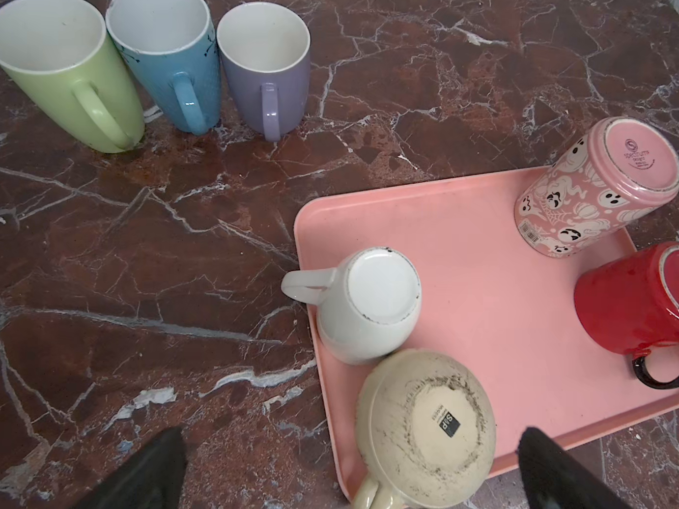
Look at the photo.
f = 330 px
### Which side of the cream mug located at (424, 434) is the red mug located at (657, 299) on, left or right?
A: right
B: left
A

### With image rows numbered from the top starting at zero, is the row number of the cream mug located at (424, 434) larger than that of the red mug located at (657, 299)?
A: no
B: yes
B

### With pixel x growing to the right, is the x of the cream mug located at (424, 434) minus the x of the red mug located at (657, 299) positive or negative?
A: positive
B: negative
B

